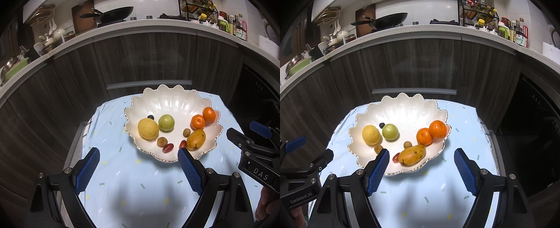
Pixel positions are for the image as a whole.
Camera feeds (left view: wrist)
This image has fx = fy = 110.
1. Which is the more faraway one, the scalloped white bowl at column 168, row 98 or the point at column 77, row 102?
The point at column 77, row 102
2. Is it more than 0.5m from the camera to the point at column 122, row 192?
No
